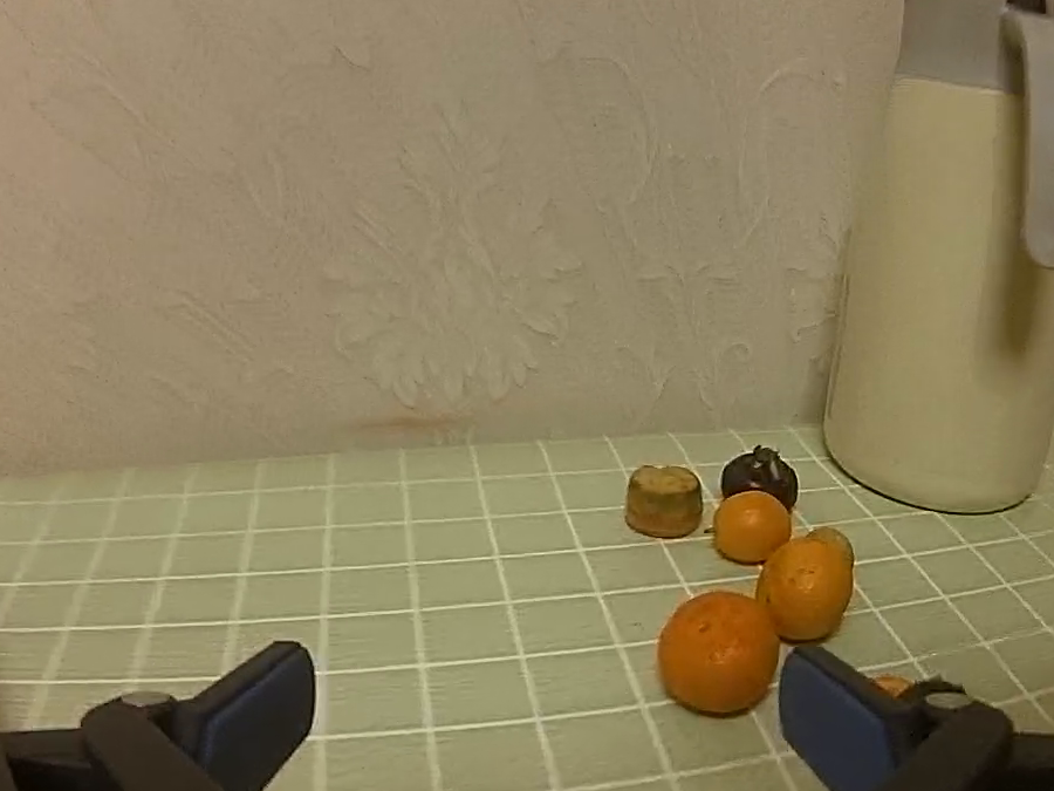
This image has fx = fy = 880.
To swap the places of the grey lid near (956,39) and the brown stub near (663,499), which way in the image must the grey lid near (956,39) move, right or left?
[A] left
[B] right
[A] left
If this photo were flipped upside down, would the grey lid near (956,39) appear below the brown stub near (663,499)?
[A] yes
[B] no
[A] yes
Which side of the grey lid near (956,39), left or right as the camera sees it, would you poke so that it slides closer to the brown stub near (663,499)?
[A] left
[B] right
[B] right
